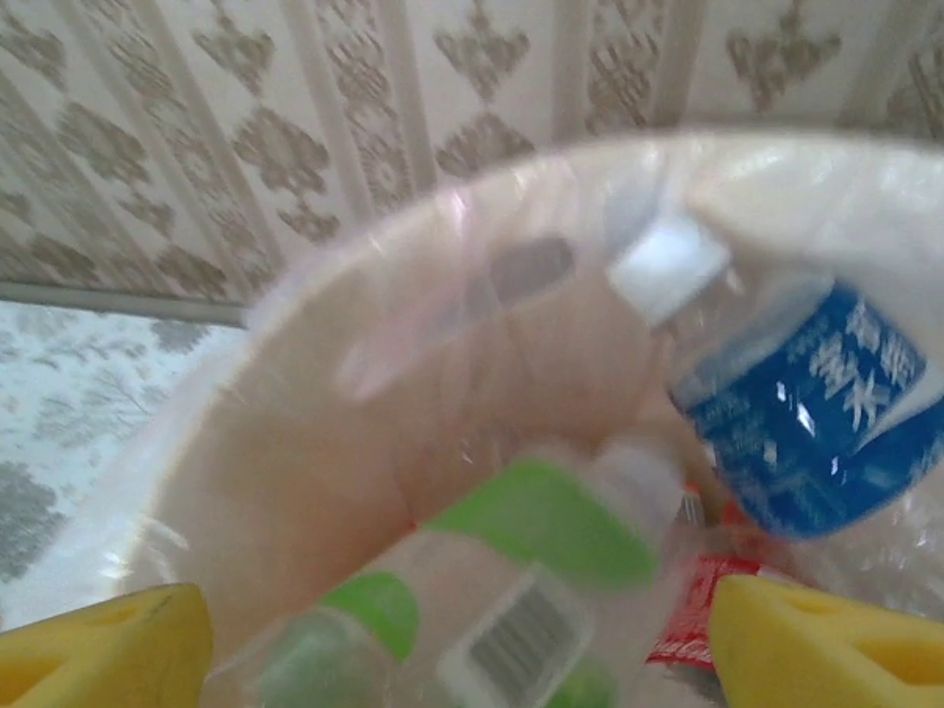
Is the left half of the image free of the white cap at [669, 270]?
Yes.
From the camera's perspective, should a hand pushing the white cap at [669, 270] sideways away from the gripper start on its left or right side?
Left.
